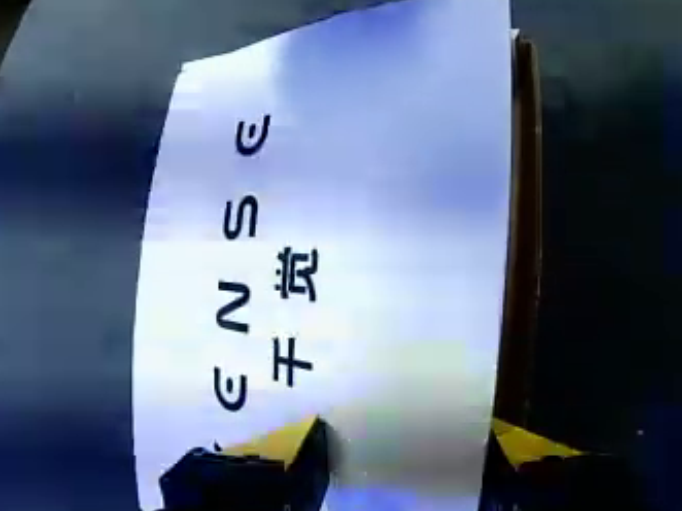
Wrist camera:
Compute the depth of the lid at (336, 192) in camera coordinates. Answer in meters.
Approximately 0.11 m.
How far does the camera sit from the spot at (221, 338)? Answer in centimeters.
Approximately 13 cm.
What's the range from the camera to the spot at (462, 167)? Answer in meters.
Approximately 0.09 m.
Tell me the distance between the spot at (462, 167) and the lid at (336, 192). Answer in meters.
Approximately 0.03 m.
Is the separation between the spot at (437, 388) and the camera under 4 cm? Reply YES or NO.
NO.
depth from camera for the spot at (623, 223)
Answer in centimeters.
Approximately 13 cm.
